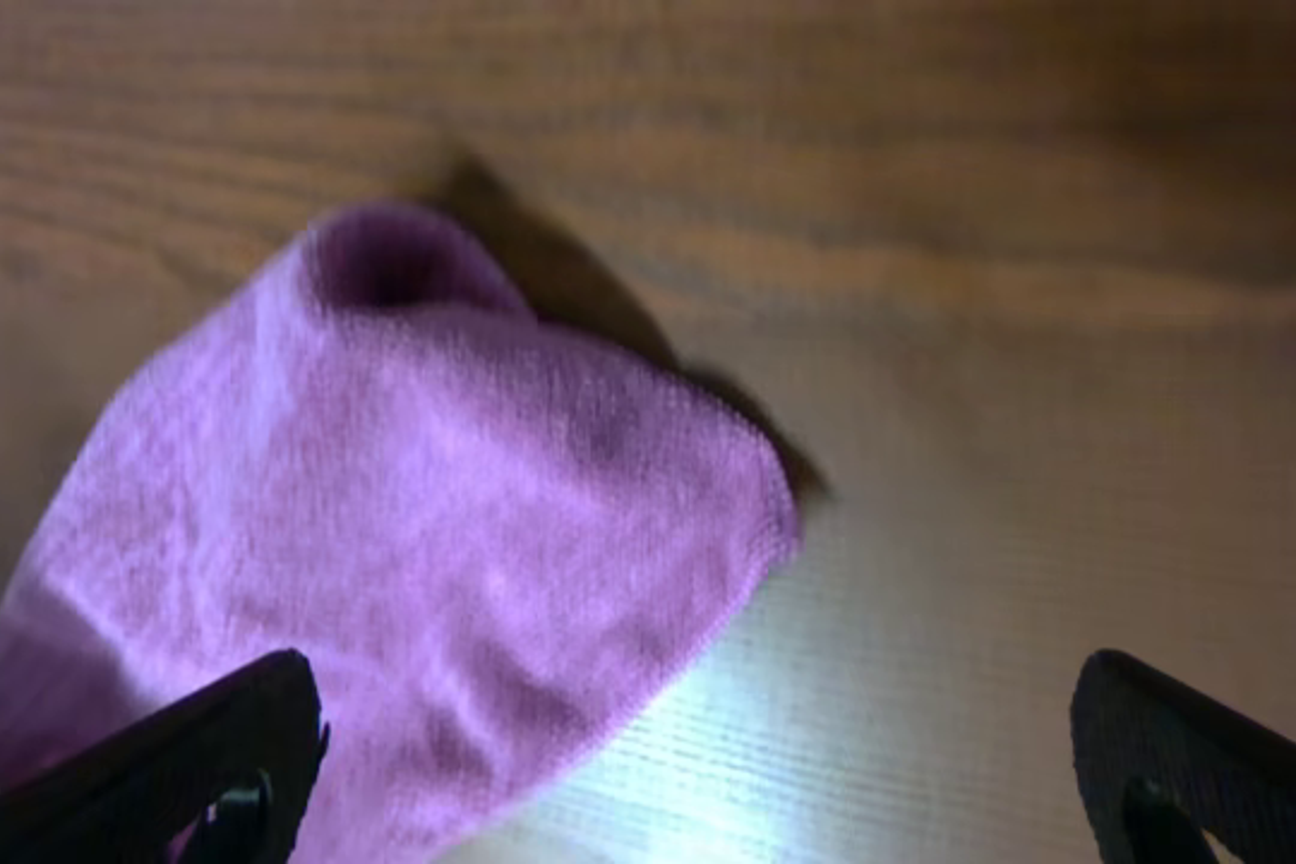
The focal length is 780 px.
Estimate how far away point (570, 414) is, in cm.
19.4
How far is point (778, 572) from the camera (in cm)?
21.4
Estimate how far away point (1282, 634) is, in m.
0.180
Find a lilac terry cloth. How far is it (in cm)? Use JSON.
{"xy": [394, 483], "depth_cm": 20.8}
